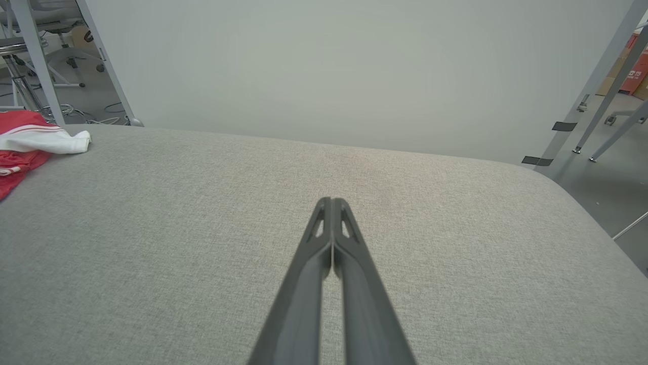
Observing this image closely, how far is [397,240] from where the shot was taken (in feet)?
0.907

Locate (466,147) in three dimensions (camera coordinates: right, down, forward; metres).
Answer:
(0.355, -0.086, 0.615)

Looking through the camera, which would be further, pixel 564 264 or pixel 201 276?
pixel 564 264

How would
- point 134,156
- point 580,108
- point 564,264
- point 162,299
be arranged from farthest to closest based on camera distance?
point 580,108
point 134,156
point 564,264
point 162,299

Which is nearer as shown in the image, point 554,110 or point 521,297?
point 521,297

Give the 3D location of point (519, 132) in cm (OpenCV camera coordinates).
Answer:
(45.4, -11.4, 56.4)

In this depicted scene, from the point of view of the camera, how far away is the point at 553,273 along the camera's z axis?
255mm

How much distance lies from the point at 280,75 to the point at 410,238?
0.506 metres

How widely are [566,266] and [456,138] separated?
0.400m

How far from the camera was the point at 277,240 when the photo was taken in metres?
0.268

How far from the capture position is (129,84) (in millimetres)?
732

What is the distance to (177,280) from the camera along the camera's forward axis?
0.230m

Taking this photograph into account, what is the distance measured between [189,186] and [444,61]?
1.759ft

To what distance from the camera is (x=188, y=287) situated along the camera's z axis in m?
0.224

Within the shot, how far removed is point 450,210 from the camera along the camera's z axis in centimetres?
32.2

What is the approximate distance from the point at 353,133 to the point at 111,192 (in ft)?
1.694

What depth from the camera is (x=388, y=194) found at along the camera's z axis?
34.0 cm

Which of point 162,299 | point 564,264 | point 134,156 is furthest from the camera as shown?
point 134,156

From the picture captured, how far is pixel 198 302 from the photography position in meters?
0.215

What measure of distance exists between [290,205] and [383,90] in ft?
1.318

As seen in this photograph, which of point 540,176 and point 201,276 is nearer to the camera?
point 201,276

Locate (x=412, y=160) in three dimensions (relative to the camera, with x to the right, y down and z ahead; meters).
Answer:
(0.158, -0.038, 0.437)

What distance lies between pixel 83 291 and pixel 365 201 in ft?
1.006
